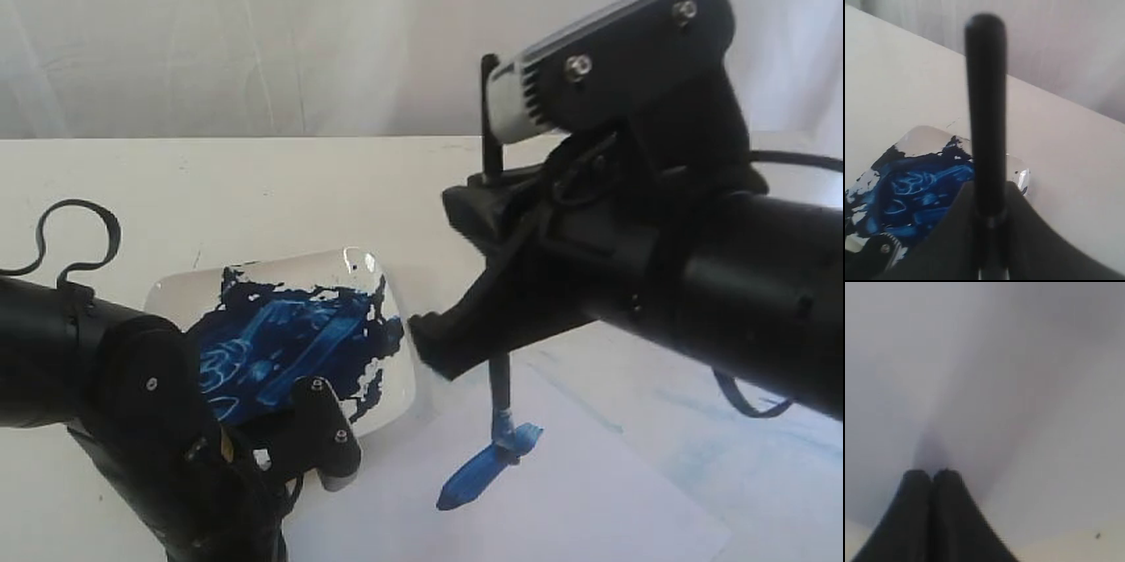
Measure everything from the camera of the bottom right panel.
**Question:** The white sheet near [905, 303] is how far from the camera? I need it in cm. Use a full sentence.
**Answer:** The camera sees the white sheet near [905, 303] at a depth of 11.3 centimeters.

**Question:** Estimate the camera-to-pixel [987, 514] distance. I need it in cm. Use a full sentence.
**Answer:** The distance from the camera to pixel [987, 514] is 13.0 centimeters.

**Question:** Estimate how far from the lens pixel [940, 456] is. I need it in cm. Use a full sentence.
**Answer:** The camera is separated from pixel [940, 456] by 12.4 centimeters.

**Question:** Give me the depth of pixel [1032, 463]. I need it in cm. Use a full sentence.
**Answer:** From the viewpoint of this photo, pixel [1032, 463] is 12.9 centimeters away.

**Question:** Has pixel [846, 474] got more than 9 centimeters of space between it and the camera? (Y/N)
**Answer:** Y.

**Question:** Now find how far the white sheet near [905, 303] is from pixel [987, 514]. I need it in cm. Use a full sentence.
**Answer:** The distance of pixel [987, 514] from the white sheet near [905, 303] is about 5.5 centimeters.

